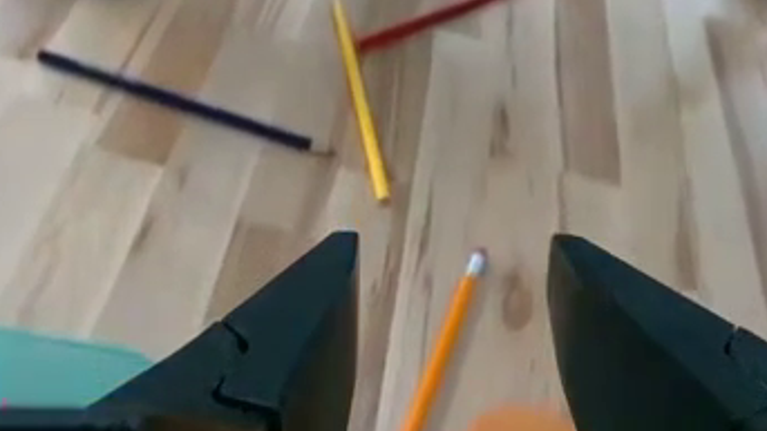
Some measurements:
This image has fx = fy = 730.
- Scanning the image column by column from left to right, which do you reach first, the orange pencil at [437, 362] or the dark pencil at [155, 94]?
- The dark pencil
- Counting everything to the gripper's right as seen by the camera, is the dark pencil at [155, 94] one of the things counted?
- No
